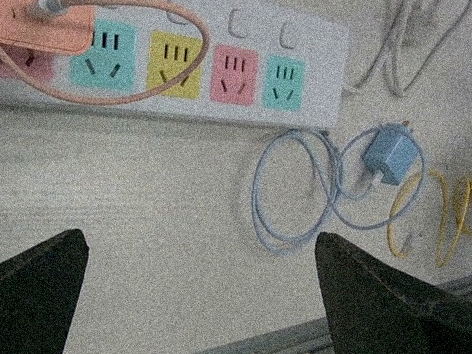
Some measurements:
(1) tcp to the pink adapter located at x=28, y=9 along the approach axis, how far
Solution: 0.066 m
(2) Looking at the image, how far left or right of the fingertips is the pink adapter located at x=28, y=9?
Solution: left: 0.063 m
